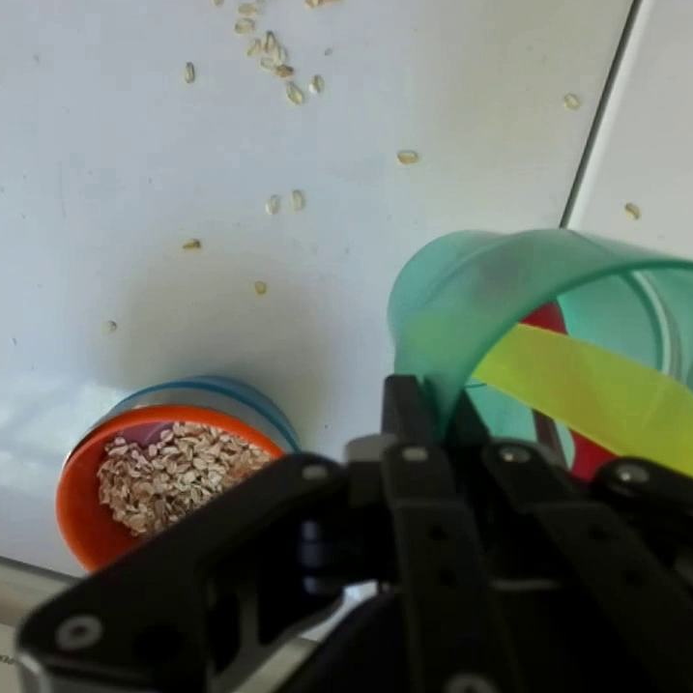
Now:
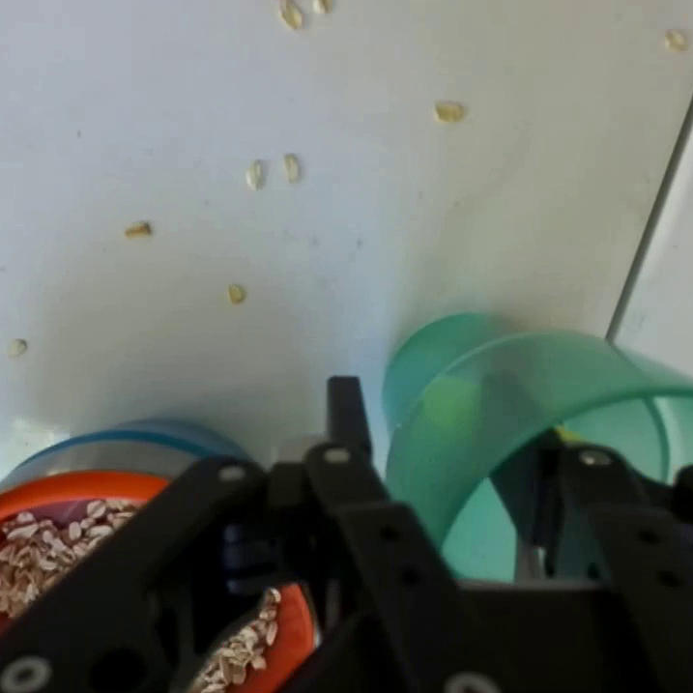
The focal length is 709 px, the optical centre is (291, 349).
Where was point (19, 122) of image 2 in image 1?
[110, 171]
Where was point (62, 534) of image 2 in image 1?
[144, 452]
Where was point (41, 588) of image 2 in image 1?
[130, 489]
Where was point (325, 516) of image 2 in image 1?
on the gripper
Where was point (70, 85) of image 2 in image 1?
[143, 145]
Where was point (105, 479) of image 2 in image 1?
[173, 411]
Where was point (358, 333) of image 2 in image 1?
[347, 314]
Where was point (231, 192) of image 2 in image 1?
[255, 217]
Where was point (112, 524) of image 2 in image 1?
[177, 447]
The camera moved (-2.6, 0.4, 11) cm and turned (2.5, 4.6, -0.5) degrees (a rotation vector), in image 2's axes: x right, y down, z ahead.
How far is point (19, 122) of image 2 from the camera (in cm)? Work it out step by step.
In image 1: (110, 171)
Lens distortion: small
Corrected for the turn = (110, 171) rotated by (-2.5, -4.6, 0.5) degrees = (52, 198)
Parallax in y = 198 - 122 = 76 px
Pixels from centre = 198 - 349 = -151 px
Depth = (focal length * move down - pixels from centre * move ahead) / parallax = (709 * 0.4 - (-151) * 11) / 76 = (283.6 - (-1661)) / 76 = 1944.6 / 76 = 25.6 cm
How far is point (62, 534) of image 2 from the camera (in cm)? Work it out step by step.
In image 1: (144, 452)
Lens distortion: small
Corrected for the turn = (144, 452) rotated by (-2.5, -4.6, 0.5) degrees = (81, 485)
Parallax in y = 485 - 534 = -49 px
Pixels from centre = 485 - 349 = 136 px
Depth = (focal length * move down - pixels from centre * move ahead) / parallax = (709 * 0.4 - 136 * 11) / (-49) = (283.6 - 1496) / (-49) = -1212.4 / (-49) = 24.7 cm
